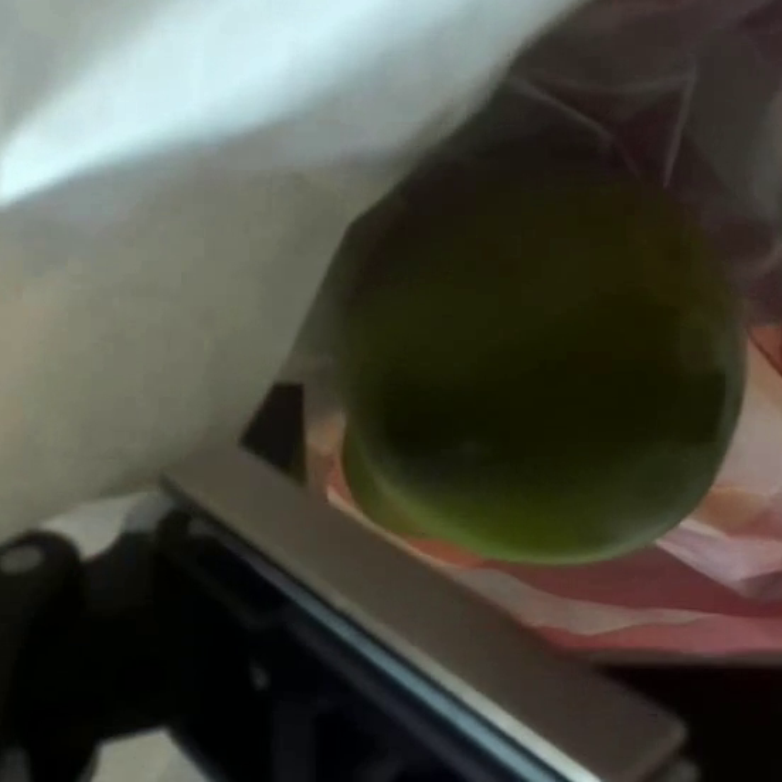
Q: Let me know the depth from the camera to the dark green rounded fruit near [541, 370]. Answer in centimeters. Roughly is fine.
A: It's roughly 14 centimeters from the lens.
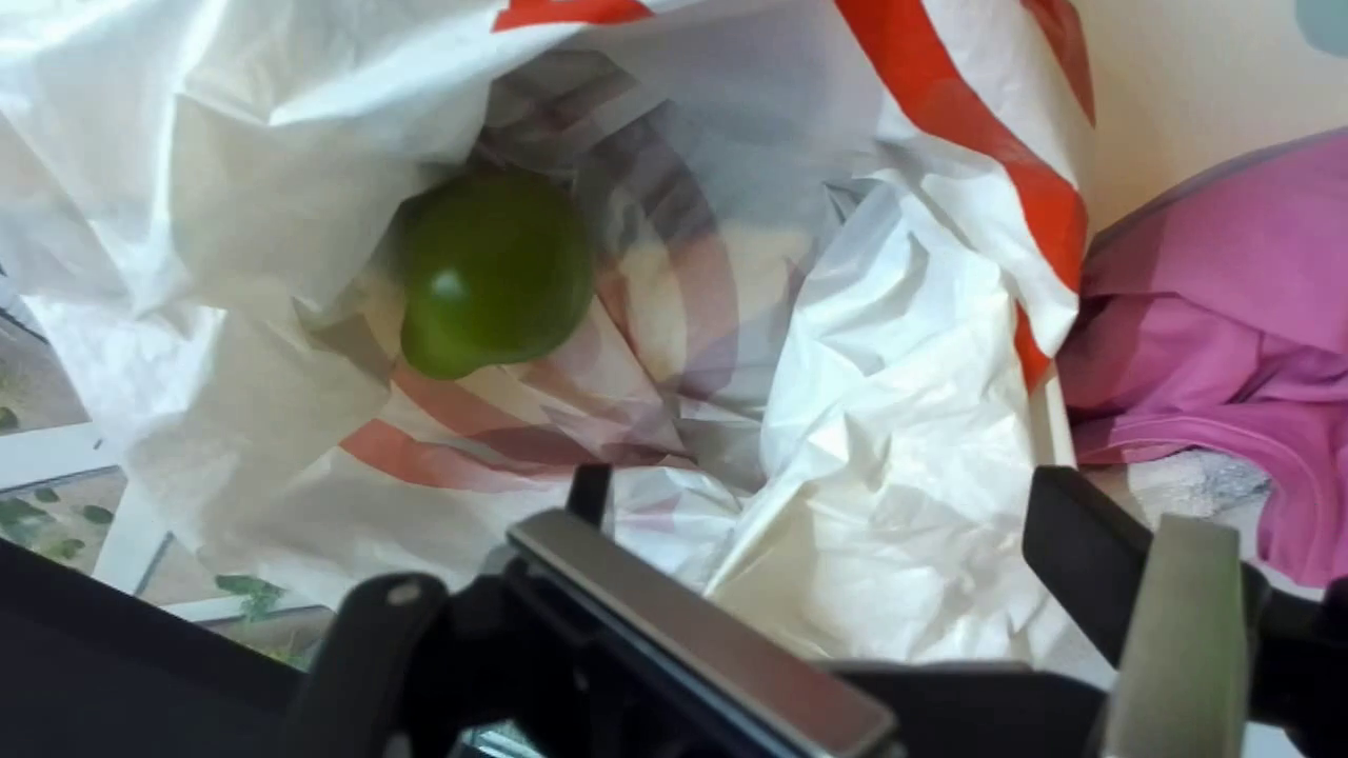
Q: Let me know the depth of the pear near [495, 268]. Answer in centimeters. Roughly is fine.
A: It's roughly 25 centimeters from the lens.
